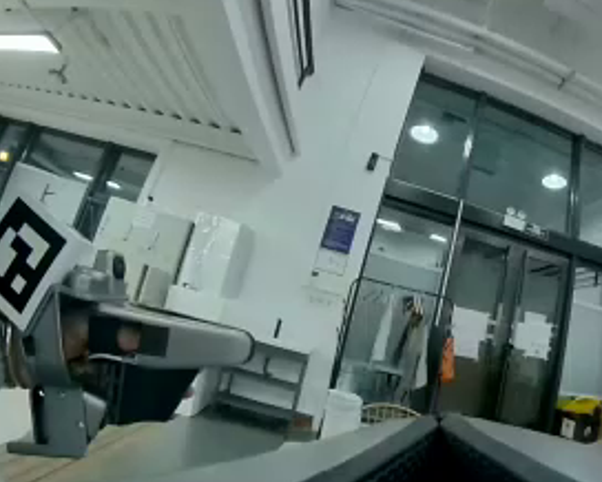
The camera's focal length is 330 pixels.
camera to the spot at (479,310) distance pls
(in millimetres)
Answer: 3209
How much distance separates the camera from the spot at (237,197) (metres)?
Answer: 3.533
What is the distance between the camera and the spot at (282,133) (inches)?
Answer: 123.8
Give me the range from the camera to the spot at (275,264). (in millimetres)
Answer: 3324
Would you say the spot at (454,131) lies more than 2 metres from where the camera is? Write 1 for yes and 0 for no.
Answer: 1
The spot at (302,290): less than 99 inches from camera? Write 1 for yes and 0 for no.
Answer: 0
